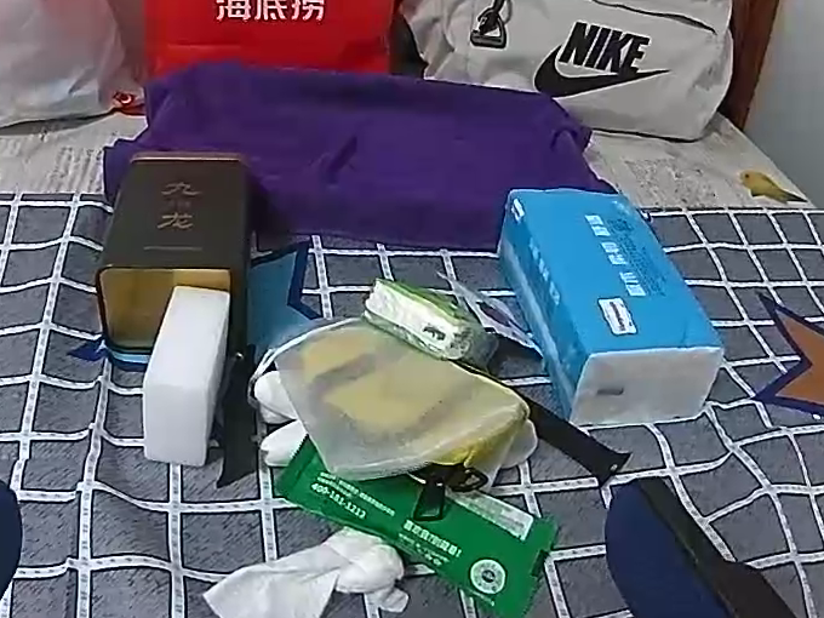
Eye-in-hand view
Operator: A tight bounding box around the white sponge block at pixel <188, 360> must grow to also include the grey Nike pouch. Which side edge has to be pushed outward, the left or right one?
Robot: right
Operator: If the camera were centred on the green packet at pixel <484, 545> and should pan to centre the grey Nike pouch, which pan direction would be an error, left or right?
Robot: left
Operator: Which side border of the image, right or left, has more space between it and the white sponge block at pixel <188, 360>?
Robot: right
